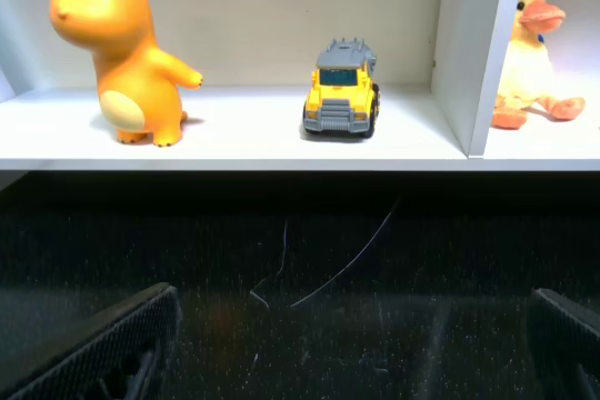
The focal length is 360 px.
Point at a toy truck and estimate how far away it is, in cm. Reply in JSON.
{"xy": [341, 107], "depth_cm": 30.5}
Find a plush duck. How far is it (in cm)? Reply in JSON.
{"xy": [527, 85], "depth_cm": 34.4}
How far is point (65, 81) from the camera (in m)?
0.471
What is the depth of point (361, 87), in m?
0.307
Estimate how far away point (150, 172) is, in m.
0.483
